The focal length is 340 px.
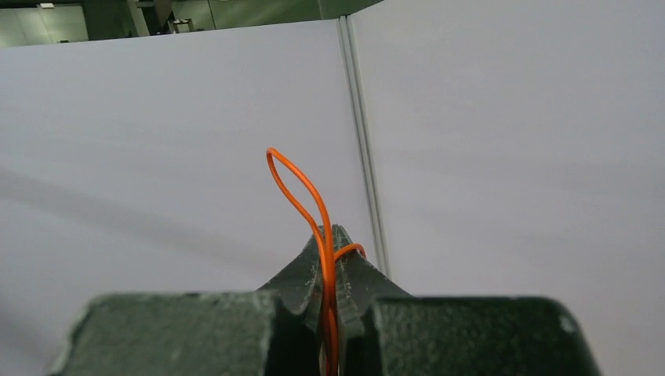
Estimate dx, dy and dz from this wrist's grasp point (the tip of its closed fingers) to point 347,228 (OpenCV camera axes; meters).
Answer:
(0.046, 0.096, 0.882)

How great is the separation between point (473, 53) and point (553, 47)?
5.67 inches

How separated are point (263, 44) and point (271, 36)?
3.1 cm

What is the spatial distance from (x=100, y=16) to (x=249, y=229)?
520.0cm

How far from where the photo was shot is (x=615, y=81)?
0.506 m

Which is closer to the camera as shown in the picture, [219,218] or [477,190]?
[477,190]

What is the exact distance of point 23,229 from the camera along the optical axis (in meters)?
0.614

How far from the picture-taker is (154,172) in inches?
28.15

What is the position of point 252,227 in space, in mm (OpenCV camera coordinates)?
(-205, 92, 858)

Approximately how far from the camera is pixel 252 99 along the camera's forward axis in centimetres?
80.6

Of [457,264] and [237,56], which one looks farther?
[457,264]

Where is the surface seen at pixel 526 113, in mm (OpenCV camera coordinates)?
(356, -144, 619)

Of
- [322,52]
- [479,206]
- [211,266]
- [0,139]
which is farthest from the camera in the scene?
[322,52]

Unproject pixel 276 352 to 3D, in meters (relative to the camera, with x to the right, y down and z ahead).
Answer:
(-0.006, 0.018, 0.037)

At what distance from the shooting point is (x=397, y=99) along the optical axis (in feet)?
2.823

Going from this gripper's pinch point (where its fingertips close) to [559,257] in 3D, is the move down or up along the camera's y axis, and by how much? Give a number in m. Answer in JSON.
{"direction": "down", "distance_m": 0.110}

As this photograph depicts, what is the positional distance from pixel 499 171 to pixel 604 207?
0.610 feet

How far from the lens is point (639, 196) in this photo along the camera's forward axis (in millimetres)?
523

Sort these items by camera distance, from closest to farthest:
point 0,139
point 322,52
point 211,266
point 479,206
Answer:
point 0,139 → point 479,206 → point 211,266 → point 322,52

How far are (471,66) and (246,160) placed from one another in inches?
21.21

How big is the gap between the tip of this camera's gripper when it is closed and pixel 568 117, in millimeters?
595

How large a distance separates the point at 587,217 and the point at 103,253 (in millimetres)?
926

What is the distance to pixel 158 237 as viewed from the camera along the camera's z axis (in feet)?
2.425

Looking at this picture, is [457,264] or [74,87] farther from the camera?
[457,264]

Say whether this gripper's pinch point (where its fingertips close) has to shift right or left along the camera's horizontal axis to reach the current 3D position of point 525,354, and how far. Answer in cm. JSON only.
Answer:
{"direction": "right", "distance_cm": 1.8}

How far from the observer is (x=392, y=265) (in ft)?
3.577

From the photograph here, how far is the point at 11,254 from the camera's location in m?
0.611
